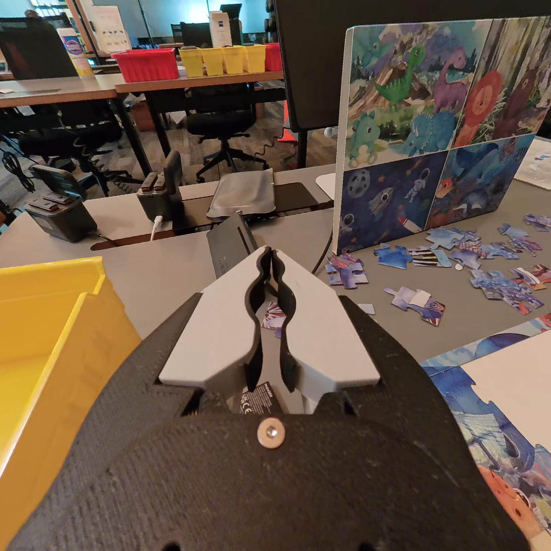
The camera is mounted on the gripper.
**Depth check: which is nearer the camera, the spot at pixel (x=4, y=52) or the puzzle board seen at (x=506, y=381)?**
puzzle board seen at (x=506, y=381)

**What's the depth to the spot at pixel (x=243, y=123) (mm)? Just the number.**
1848

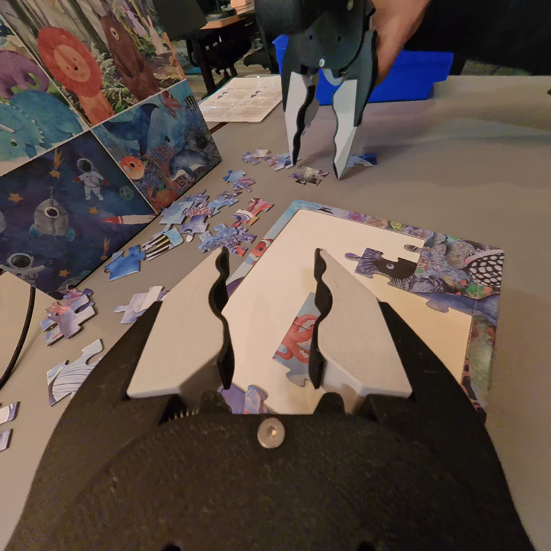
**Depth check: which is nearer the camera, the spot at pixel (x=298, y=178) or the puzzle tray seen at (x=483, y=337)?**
puzzle tray seen at (x=483, y=337)

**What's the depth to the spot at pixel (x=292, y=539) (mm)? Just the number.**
37

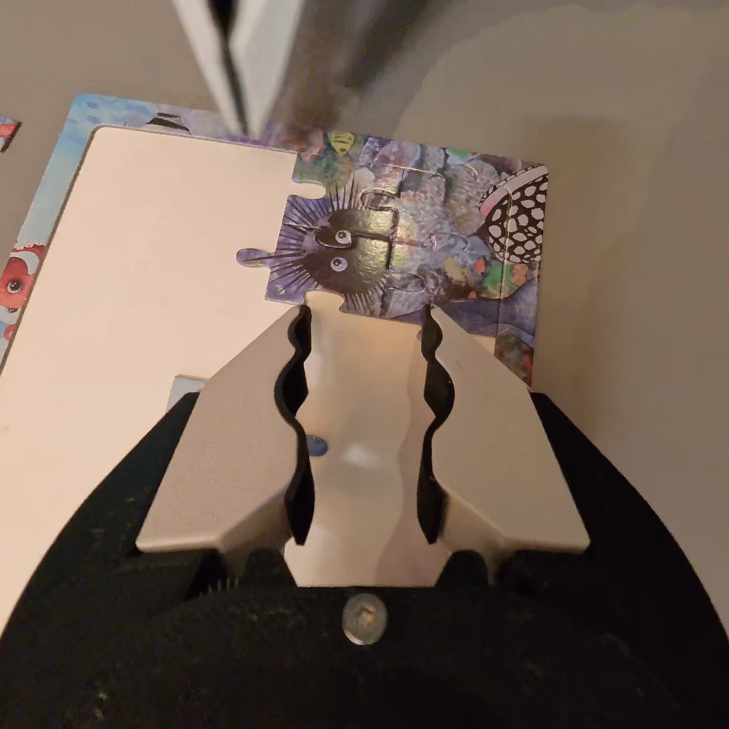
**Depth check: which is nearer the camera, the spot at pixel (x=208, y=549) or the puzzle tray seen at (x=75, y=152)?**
spot at pixel (x=208, y=549)

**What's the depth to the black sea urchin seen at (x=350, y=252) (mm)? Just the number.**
161

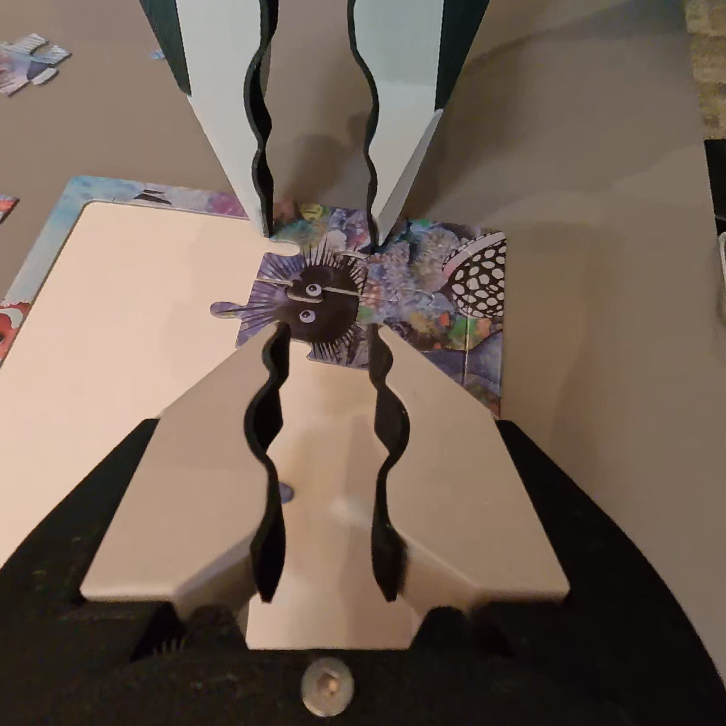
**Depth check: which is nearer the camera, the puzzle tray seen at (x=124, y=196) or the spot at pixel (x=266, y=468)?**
spot at pixel (x=266, y=468)

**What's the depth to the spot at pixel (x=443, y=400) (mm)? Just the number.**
103

